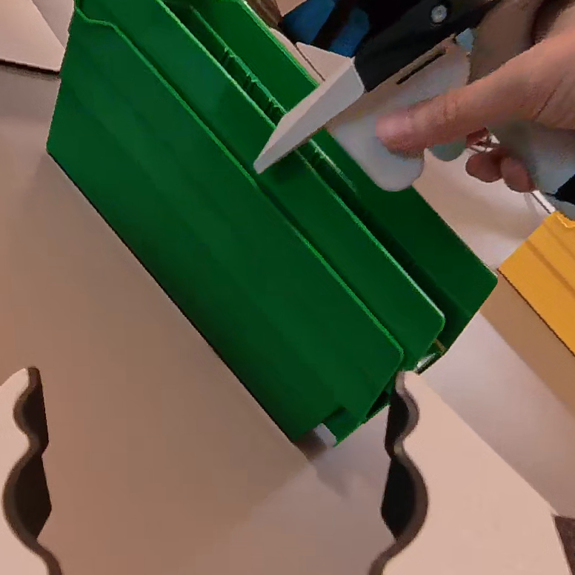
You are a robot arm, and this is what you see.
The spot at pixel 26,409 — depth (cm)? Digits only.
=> 11.0
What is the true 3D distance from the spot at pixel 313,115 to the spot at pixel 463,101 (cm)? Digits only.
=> 6.4
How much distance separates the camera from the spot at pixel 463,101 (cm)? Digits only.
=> 28.9
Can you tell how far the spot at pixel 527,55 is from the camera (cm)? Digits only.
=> 28.1
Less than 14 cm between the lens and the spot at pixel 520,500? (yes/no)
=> yes
